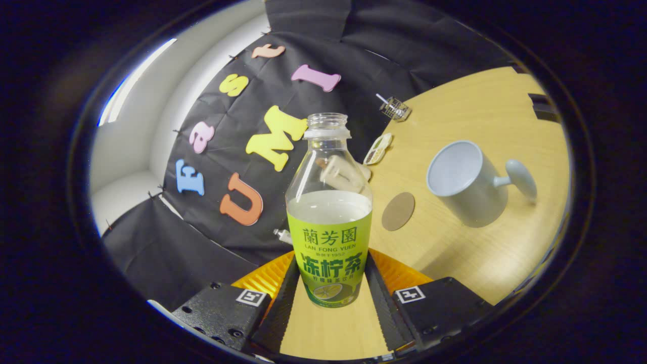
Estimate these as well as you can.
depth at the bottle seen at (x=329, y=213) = 9 cm.
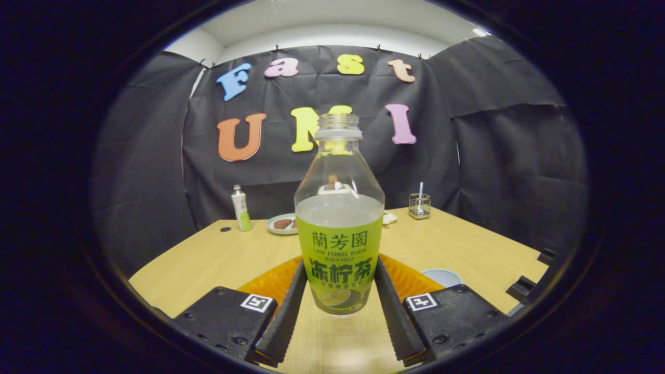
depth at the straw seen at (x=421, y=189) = 65 cm.
